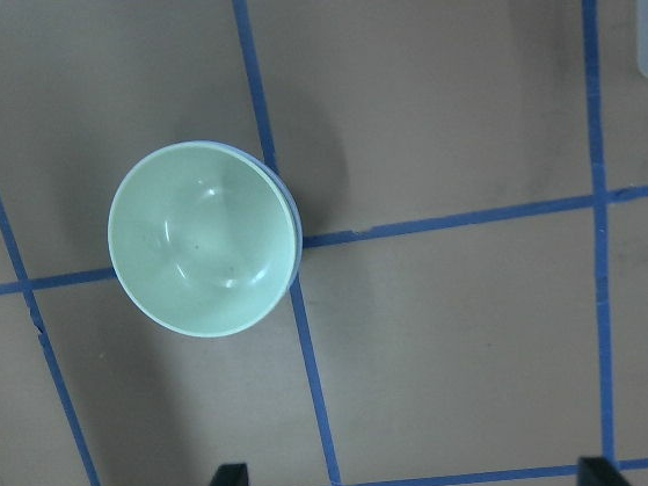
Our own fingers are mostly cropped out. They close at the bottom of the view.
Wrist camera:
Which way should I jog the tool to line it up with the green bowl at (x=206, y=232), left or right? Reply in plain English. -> The answer is left.
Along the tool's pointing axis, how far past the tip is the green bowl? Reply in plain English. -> Still 0.284 metres.
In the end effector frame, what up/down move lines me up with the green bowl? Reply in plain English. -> The green bowl is 0.064 metres up.
